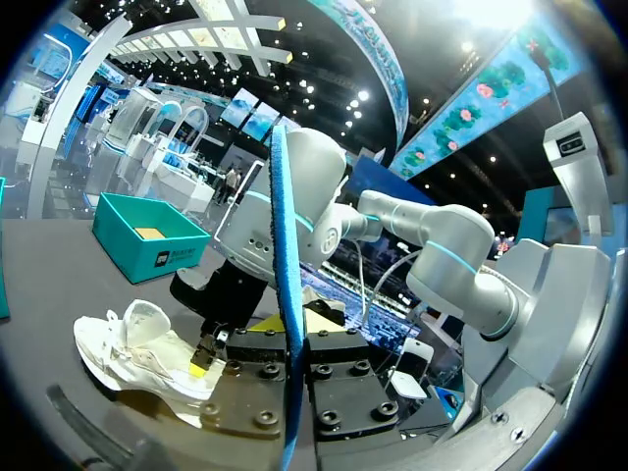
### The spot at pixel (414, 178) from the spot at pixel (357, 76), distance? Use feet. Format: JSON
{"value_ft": 12.3}

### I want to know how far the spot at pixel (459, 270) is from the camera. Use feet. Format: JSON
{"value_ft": 0.9}

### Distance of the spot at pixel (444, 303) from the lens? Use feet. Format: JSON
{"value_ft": 0.9}

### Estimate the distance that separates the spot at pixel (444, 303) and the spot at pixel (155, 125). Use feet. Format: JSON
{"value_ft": 21.5}

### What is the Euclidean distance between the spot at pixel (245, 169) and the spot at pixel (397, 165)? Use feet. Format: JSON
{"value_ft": 15.7}

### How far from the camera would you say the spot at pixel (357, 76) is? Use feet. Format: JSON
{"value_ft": 11.8}

